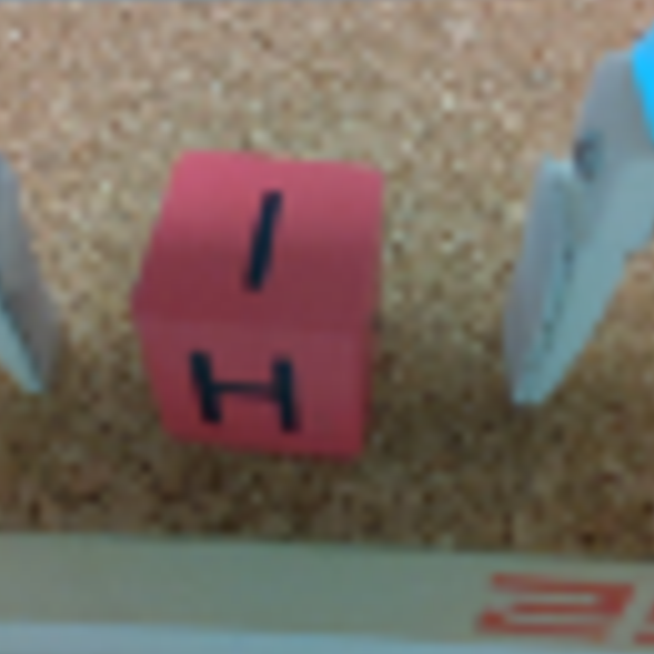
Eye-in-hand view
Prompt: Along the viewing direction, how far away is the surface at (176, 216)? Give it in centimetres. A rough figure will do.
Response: Close to 17cm.

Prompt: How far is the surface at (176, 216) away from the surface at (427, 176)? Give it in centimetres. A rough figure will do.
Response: About 7cm apart.

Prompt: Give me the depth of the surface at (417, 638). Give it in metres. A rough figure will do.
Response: Estimated at 0.20m.

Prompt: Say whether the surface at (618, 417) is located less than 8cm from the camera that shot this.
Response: No

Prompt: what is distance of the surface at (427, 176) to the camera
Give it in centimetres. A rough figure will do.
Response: Its depth is about 22cm.

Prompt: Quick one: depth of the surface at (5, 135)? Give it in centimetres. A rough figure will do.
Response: It's roughly 23cm from the lens.

